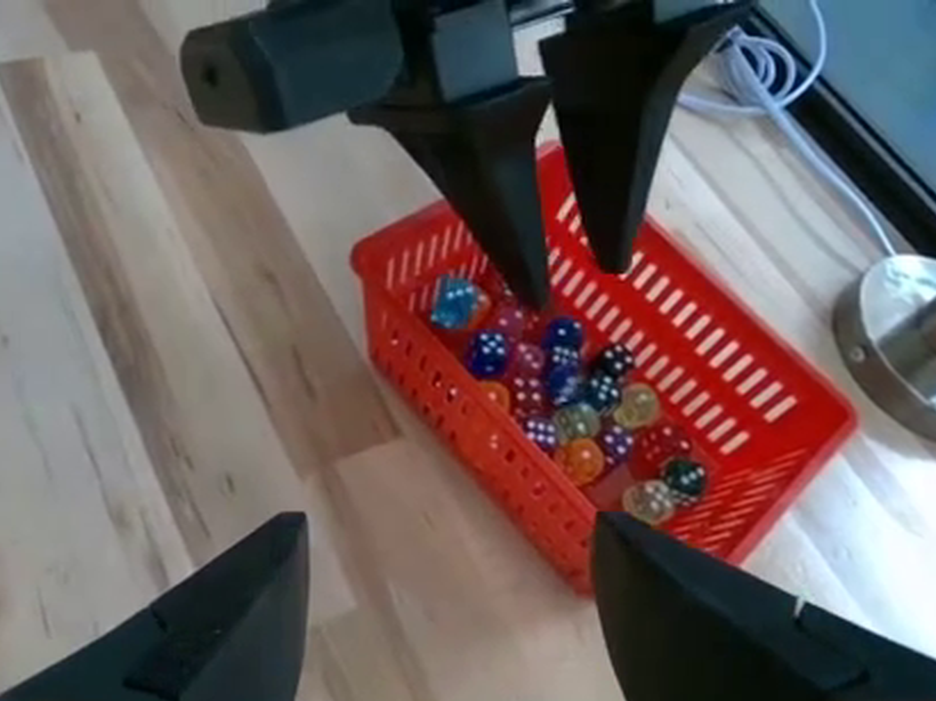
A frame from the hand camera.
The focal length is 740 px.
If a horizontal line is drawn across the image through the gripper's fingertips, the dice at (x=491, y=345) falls above it.
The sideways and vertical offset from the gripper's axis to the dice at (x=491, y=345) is 28 mm right and 22 mm down.
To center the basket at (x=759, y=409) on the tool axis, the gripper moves 127 mm right and 42 mm down.
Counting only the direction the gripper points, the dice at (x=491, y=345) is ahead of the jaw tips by 181 mm.
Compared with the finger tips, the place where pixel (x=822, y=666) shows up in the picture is lower.
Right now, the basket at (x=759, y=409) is 212 mm from the gripper tips.
